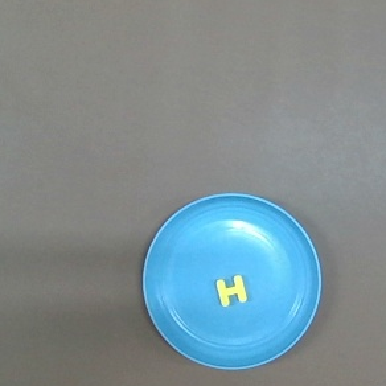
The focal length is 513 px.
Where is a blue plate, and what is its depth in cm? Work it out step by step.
Location: (267, 230)
Opposite edges: (142, 281), (321, 281)
Apparent span = 321 - 142 = 179 px
Real span: about 20.0 cm
Distance = focal length * real span / apparent span = 513 * 20.0 / 179 = 57.3 cm
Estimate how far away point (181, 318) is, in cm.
58.3
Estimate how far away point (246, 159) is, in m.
0.59
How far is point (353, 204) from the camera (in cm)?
59.0
